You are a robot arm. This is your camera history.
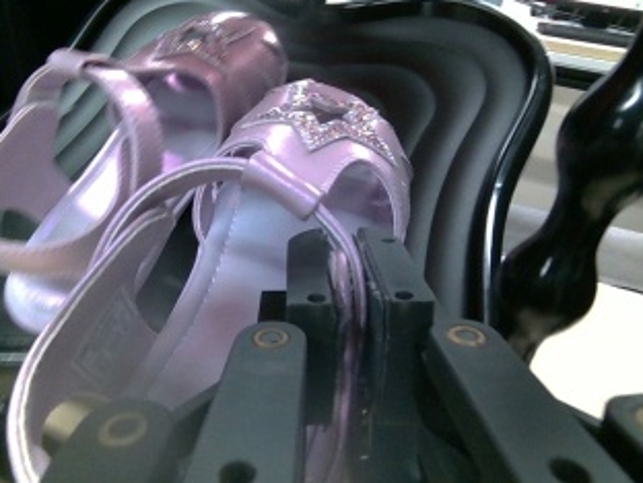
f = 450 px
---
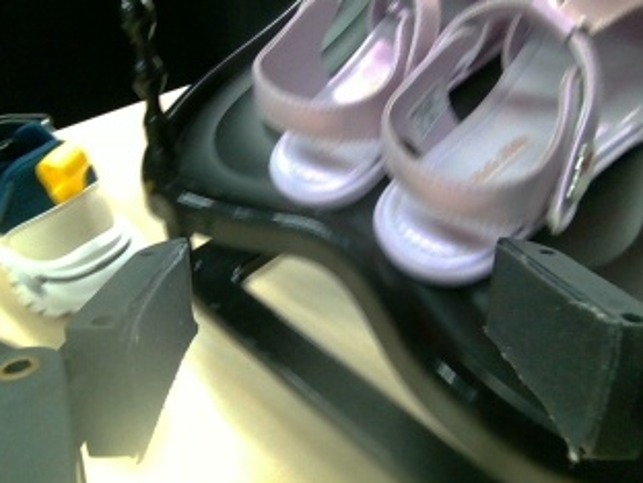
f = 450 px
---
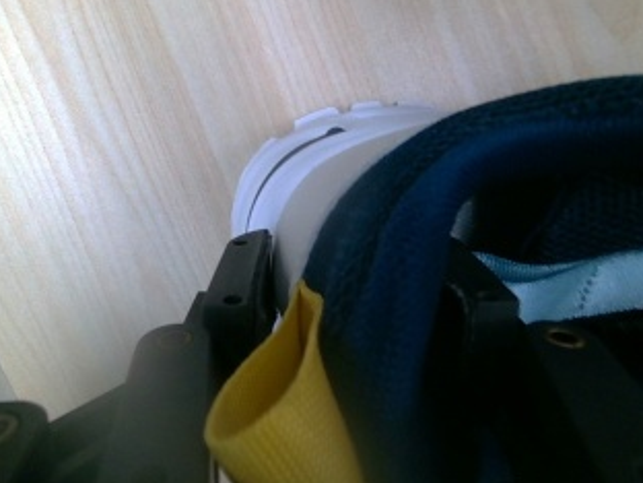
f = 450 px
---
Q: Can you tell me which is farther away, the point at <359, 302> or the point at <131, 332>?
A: point at <131, 332>
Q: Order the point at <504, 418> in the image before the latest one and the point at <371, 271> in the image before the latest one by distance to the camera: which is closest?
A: point at <504, 418> in the image before the latest one
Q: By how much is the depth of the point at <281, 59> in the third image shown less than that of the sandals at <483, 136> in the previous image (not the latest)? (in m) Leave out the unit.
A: 0.041
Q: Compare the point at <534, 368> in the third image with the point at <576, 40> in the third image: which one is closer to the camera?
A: point at <534, 368> in the third image
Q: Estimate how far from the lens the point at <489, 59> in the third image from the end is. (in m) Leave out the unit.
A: 0.249
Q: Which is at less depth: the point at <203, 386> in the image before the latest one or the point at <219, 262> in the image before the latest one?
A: point at <203, 386> in the image before the latest one
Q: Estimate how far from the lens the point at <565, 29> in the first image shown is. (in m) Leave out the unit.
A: 1.323
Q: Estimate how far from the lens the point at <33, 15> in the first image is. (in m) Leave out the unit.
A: 1.290
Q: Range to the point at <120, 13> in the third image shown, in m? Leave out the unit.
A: 0.138
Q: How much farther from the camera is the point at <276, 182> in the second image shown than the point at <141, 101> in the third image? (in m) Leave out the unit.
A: 0.056
